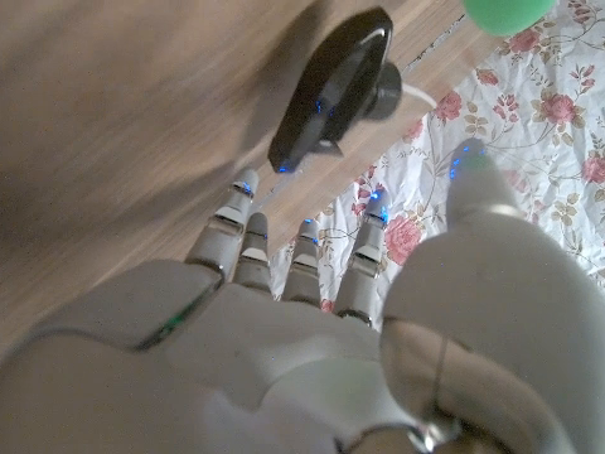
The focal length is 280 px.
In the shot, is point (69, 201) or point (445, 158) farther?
point (445, 158)

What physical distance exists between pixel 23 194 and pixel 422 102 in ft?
1.560

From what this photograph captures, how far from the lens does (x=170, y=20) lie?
0.327 ft

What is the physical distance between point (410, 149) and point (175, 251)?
17.99 inches

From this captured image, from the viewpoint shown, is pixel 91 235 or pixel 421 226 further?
pixel 421 226

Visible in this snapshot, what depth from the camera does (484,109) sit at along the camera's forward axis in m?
0.518

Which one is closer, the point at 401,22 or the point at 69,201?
the point at 69,201

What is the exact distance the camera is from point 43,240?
13.5 centimetres

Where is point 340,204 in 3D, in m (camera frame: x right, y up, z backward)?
(0.077, 0.038, -0.534)

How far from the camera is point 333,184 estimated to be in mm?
431

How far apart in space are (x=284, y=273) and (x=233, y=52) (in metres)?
0.426

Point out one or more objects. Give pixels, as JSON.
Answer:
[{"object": "black nozzle", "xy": [338, 86]}, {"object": "green ball", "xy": [506, 13]}]

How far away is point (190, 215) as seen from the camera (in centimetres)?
20.4

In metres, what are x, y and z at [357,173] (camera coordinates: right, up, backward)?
(0.100, 0.087, -0.493)

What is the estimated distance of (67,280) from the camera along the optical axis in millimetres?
167

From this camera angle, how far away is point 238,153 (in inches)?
7.36

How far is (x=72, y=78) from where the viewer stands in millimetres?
95

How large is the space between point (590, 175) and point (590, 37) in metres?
0.259
